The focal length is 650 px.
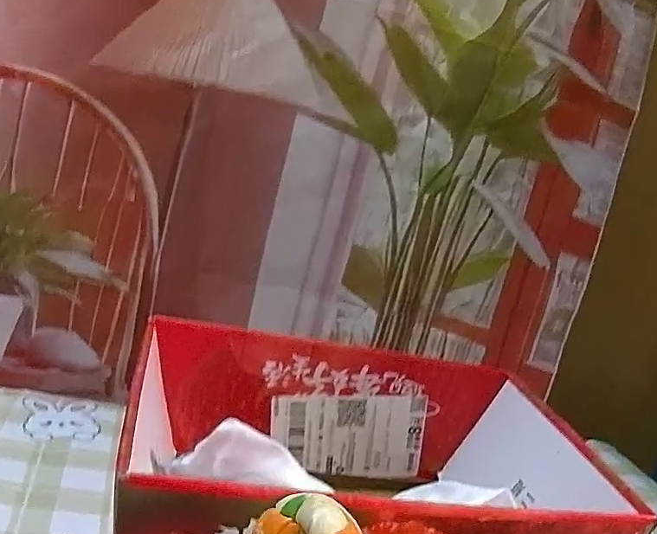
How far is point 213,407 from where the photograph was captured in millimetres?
481

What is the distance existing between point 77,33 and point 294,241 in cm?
32.3

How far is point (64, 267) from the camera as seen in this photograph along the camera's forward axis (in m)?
0.658

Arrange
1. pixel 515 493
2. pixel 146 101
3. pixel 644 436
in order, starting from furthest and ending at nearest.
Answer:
pixel 644 436 > pixel 146 101 > pixel 515 493

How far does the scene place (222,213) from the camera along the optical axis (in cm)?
67.0

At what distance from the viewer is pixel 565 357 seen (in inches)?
30.45

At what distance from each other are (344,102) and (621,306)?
430 mm

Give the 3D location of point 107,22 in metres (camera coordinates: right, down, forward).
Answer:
(-0.222, -0.260, 0.606)

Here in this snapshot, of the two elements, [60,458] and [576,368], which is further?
[576,368]

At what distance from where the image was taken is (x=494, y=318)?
736 mm

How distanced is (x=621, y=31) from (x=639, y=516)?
0.576m

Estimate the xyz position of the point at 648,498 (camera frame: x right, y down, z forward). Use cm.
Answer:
(35.1, 23.7, 60.7)

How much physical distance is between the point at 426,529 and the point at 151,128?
19.63 inches

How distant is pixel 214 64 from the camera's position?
2.077 ft

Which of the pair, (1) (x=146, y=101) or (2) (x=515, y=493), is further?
(1) (x=146, y=101)

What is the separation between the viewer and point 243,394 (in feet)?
1.587

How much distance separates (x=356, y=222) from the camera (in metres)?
0.691

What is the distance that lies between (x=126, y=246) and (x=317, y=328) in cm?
22.6

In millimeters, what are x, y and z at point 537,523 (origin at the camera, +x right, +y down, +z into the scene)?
(108, 127, 299)

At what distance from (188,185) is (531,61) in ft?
1.290

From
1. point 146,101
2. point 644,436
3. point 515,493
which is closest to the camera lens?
point 515,493

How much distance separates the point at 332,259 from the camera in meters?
0.697
